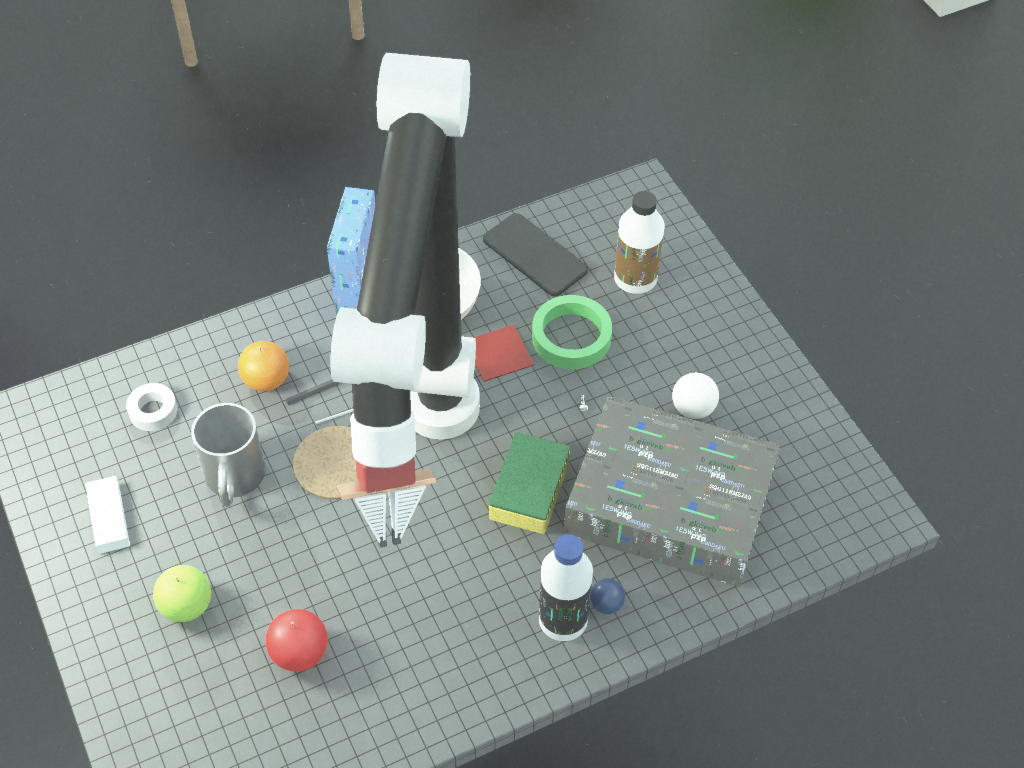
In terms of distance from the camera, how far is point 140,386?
1852 mm

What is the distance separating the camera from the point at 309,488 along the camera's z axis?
5.855ft

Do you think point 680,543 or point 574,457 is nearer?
point 680,543

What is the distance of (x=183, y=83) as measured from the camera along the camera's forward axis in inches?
130.84

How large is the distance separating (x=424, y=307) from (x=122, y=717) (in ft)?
1.808

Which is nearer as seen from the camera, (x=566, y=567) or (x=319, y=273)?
(x=566, y=567)

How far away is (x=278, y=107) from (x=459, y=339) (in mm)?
1710

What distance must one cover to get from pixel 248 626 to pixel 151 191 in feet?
5.457

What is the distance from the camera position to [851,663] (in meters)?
2.514

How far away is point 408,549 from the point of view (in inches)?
68.57

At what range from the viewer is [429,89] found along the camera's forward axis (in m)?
1.392

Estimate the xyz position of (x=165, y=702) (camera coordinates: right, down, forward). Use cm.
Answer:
(-37.6, 34.6, 162.8)

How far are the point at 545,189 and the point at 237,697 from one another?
1.728 m

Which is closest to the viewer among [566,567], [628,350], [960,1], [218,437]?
[566,567]

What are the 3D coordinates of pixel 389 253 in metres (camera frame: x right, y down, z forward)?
(-0.115, -0.122, 1.401)

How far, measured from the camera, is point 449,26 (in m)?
3.441

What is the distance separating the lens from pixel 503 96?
3.307 metres

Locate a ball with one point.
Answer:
[607,596]
